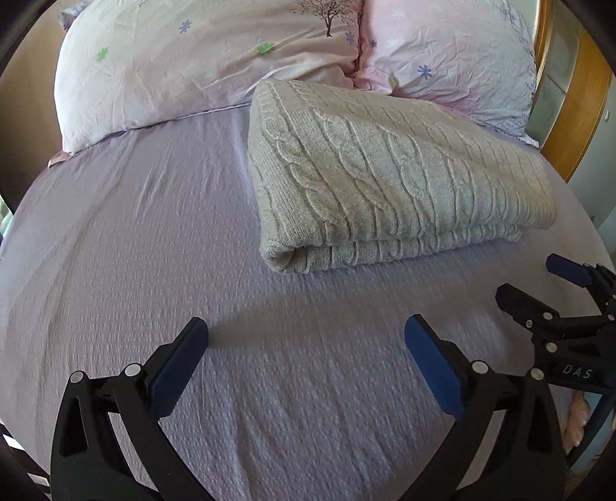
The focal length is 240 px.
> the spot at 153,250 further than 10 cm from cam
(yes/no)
Yes.
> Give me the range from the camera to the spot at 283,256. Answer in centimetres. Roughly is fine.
Around 11 cm.
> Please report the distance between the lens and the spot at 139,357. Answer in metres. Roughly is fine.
I'd say 0.10 m.
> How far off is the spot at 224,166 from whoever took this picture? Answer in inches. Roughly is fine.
It's 7 in away.
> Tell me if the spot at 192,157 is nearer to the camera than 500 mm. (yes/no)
Yes.
